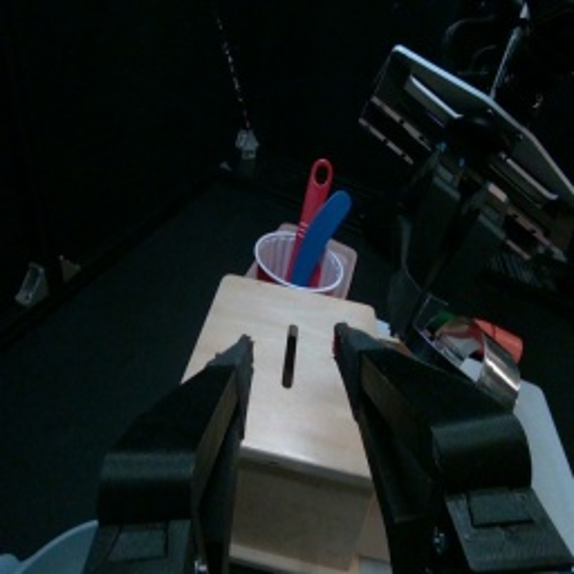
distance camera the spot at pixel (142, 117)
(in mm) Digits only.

538

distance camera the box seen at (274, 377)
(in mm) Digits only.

259

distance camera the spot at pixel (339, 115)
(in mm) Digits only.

872

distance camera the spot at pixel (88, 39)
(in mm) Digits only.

421

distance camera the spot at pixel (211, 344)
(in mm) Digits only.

272

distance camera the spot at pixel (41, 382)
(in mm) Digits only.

356

